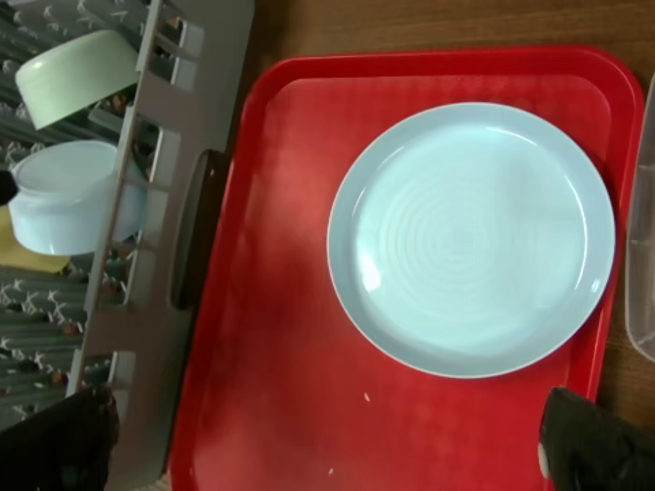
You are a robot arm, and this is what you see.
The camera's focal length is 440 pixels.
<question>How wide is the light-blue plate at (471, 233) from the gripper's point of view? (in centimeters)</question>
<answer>18.6 centimeters.</answer>
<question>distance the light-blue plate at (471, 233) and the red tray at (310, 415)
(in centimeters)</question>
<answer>18.3 centimeters.</answer>
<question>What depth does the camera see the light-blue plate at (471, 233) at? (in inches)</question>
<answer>12.1 inches.</answer>
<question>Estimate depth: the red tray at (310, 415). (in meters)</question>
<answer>0.341 meters.</answer>
